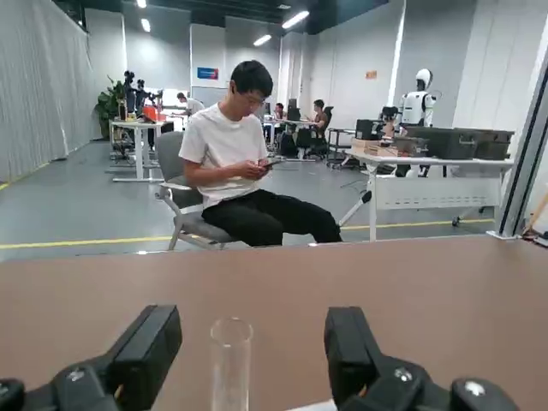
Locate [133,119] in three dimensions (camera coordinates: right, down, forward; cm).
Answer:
(-191.4, -119.6, 439.6)

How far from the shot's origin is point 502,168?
2.694m

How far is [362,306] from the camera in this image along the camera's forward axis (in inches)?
19.19

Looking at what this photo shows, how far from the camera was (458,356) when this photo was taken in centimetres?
39.8

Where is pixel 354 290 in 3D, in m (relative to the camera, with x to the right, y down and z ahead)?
(0.125, 0.131, 0.529)

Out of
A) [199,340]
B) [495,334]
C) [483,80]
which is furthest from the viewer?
[483,80]

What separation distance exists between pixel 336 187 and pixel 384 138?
1.990 m

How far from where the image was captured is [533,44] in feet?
10.881

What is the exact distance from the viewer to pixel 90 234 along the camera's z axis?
258.8 centimetres

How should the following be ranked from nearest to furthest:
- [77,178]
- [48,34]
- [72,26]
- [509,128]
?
[509,128]
[77,178]
[48,34]
[72,26]

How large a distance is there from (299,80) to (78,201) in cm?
470.8

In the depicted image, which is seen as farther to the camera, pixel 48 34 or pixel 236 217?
pixel 48 34

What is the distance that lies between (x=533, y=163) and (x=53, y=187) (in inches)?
172.01

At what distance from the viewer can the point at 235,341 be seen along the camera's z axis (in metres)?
0.141

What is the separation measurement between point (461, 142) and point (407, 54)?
308.2 centimetres

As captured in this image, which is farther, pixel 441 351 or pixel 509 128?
pixel 509 128

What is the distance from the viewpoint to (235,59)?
6272 millimetres

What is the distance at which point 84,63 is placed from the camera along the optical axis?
6017 millimetres

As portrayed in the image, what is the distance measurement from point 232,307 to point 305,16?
6.891 m

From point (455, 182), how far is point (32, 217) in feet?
11.796

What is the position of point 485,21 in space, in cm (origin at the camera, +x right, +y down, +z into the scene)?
(240.1, -215.0, 376.8)

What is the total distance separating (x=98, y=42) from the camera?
5.889 m

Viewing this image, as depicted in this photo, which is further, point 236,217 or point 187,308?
point 236,217
